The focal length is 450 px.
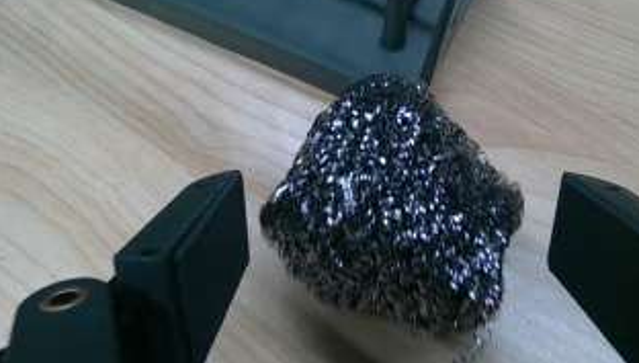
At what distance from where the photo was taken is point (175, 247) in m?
0.07

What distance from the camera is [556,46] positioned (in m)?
0.18

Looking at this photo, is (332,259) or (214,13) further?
(214,13)

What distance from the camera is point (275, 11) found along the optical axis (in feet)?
0.55

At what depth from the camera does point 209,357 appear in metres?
0.12

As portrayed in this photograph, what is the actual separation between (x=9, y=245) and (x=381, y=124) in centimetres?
12.0

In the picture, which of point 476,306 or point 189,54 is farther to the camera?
point 189,54

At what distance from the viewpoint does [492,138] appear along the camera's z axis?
0.15 m

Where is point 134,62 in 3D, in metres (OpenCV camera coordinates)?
(-0.071, -0.046, 0.180)

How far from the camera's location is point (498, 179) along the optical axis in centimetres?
9.8

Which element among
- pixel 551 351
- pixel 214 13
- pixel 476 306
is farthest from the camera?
pixel 214 13

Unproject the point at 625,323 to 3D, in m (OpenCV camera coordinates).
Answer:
(0.050, 0.023, 0.068)

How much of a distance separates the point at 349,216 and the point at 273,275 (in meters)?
0.05

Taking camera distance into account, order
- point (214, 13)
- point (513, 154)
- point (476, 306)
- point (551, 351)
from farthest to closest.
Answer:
point (214, 13) > point (513, 154) > point (551, 351) > point (476, 306)

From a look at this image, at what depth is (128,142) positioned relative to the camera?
0.16m

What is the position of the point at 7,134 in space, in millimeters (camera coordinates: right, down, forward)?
(-108, -16, 165)

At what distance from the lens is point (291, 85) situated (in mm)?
170

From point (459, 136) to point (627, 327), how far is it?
0.177 ft

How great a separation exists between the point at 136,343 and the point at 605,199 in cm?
8.1

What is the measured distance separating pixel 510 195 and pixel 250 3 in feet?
0.40

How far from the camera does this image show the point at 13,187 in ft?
0.51

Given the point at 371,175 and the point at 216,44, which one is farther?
the point at 216,44

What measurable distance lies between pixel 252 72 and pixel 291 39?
21 millimetres
